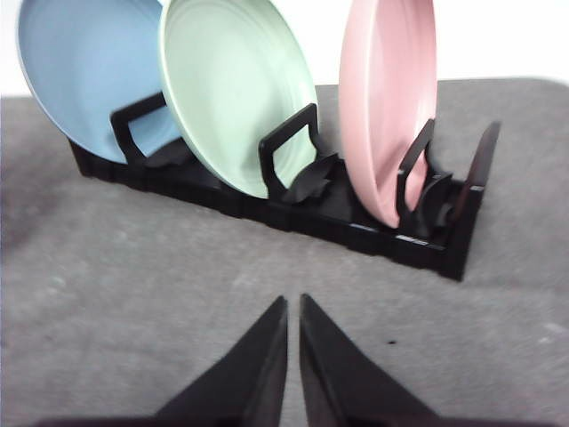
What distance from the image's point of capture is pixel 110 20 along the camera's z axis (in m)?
0.428

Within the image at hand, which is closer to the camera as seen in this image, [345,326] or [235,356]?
[235,356]

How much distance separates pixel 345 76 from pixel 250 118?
0.551 ft

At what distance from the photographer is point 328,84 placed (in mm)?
693

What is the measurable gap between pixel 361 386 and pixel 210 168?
25.1cm

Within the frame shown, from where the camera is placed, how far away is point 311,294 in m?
0.285

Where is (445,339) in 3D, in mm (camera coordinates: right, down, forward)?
(95, 79, 250)

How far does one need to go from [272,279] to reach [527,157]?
0.331 metres

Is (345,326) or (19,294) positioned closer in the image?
(345,326)

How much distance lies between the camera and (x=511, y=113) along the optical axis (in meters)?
0.555

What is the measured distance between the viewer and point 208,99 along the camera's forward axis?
335 millimetres

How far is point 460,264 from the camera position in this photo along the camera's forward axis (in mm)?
284

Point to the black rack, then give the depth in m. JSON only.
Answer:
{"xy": [293, 201], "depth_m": 0.349}

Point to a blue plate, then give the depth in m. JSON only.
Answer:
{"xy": [84, 68], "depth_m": 0.405}

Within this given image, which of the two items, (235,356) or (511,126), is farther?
(511,126)

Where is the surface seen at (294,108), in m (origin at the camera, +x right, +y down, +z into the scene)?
(0.003, -0.109, 0.424)

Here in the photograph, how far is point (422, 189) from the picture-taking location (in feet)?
1.175

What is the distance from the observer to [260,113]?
395mm

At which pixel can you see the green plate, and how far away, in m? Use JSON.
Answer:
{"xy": [232, 94], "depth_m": 0.367}

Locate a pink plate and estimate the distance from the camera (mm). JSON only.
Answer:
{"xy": [388, 103], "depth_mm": 347}
